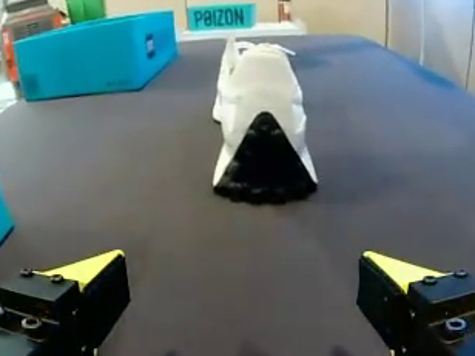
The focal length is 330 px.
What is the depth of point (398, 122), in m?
0.413
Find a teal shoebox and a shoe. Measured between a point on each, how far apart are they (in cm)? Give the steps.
Teal shoebox: pixel (105, 56), depth ≈ 58.3 cm
Shoe: pixel (264, 165), depth ≈ 25.6 cm
Offset in the image plane ≈ 33.8 cm
Depth offset = 58.3 − 25.6 = 32.7 cm
Straight-line distance = √(offset in the image plane² + depth offset²) = √(33.8² + 32.7²) = 47.0 cm
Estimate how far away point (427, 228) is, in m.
0.221
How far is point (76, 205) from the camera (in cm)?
27.4
